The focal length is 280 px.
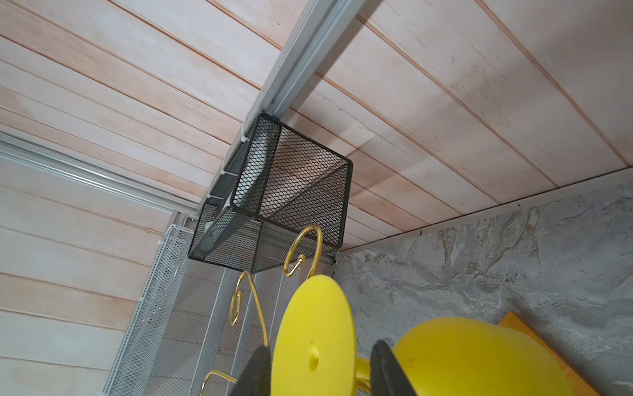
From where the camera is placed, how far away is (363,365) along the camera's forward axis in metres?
0.109

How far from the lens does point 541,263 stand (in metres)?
0.356

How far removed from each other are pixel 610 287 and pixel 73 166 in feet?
2.845

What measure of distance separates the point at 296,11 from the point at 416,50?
0.120 metres

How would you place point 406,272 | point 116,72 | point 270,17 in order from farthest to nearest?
point 406,272
point 116,72
point 270,17

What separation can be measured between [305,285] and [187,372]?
0.589 meters

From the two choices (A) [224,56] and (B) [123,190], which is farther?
(B) [123,190]

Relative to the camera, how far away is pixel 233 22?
0.939ft

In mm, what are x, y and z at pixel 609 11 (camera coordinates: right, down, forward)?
(227, -134, 218)

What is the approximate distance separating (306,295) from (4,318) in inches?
25.85

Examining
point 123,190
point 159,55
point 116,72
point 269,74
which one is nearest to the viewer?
point 269,74

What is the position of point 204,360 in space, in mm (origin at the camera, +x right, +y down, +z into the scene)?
(-225, 303, 554)

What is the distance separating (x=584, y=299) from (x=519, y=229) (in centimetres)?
10.5

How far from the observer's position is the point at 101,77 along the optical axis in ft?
1.244

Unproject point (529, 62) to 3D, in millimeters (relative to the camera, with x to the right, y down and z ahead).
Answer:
(198, -117, 260)

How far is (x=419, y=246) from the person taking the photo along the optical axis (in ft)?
1.788

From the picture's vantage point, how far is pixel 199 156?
502 mm

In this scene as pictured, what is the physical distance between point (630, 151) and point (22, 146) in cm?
94.8

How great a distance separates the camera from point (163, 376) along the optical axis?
56.7 cm

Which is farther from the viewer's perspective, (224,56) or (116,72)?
(116,72)

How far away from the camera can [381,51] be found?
0.279 meters

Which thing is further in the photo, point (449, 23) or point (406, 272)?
point (406, 272)

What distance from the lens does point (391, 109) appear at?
33.4 centimetres
